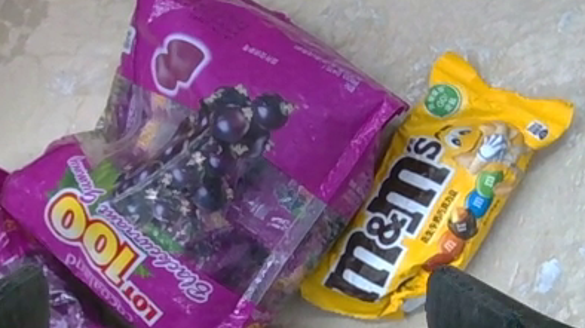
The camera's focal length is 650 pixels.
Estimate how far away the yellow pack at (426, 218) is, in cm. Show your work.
Actual size: about 11.8 cm
Edges: (368, 316), (504, 91)
Size in pixels = sqrt((504 - 368)^2 + (316 - 91)^2) = 263 px
Depth = focal length * actual size / size in pixels = 650 * 11.8 / 263 = 29.2 cm
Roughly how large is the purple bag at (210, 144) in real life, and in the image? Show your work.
Actual size: about 14.3 cm
Edges: (101, 297), (295, 27)
Size in pixels = sqrt((295 - 101)^2 + (297 - 27)^2) = 332 px
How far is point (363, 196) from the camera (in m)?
0.279
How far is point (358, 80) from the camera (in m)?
0.255
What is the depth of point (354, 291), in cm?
28.6
